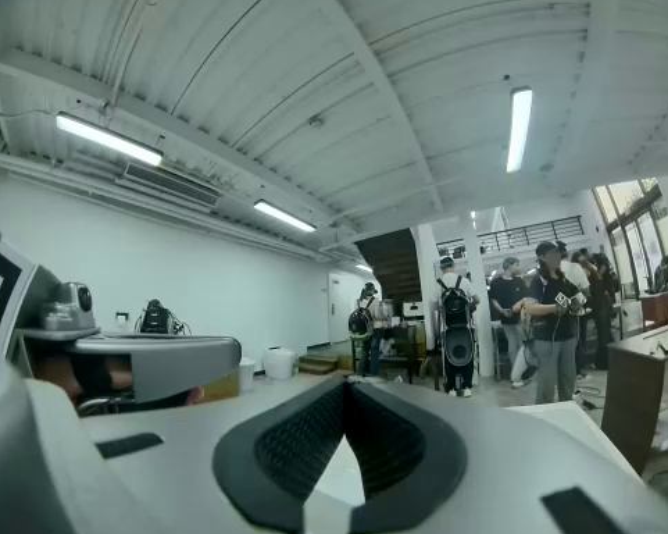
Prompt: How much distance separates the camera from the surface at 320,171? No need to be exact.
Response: 2.6 metres

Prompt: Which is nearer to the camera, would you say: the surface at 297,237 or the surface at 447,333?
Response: the surface at 447,333

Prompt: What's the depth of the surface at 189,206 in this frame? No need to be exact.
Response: 2.6 metres

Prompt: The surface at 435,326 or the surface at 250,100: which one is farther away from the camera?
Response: the surface at 435,326

